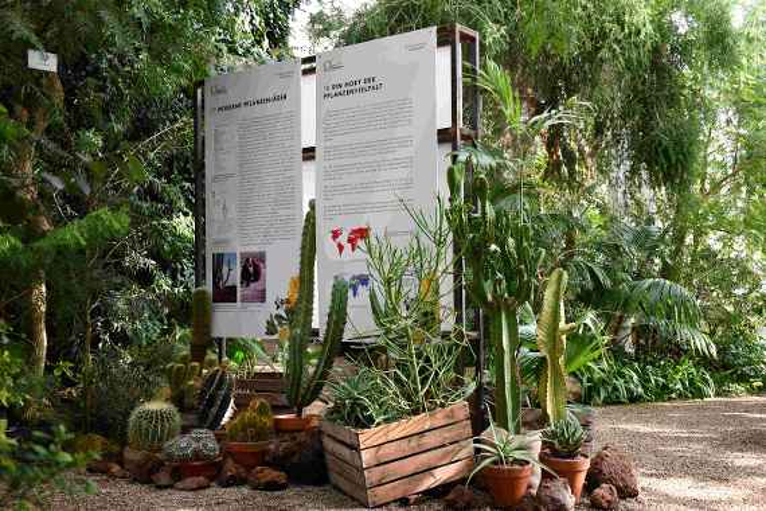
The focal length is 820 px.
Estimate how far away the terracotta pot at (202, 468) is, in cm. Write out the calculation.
Endpoints: (179, 470), (220, 467)
Physical span: about 20.6 cm
Apparent span = sqrt((220 - 179)^2 + (470 - 467)^2) = 41 px
Distance = focal length * physical span / apparent span = 820 * 20.6 / 41 = 412.0 cm
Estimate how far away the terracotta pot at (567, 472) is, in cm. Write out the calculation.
Endpoints: (542, 452), (580, 499)
Physical span: about 27.1 cm
Apparent span = sqrt((580 - 542)^2 + (499 - 452)^2) = 60 px
Distance = focal length * physical span / apparent span = 820 * 27.1 / 60 = 370.4 cm
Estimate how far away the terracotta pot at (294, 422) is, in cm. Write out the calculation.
Endpoints: (273, 423), (319, 423)
Physical span: about 26.3 cm
Apparent span = 319 - 273 = 46 px
Distance = focal length * physical span / apparent span = 820 * 26.3 / 46 = 468.8 cm
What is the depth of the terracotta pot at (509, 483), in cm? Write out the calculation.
Endpoints: (480, 474), (532, 474)
Physical span: about 22.2 cm
Apparent span = 532 - 480 = 52 px
Distance = focal length * physical span / apparent span = 820 * 22.2 / 52 = 350.1 cm
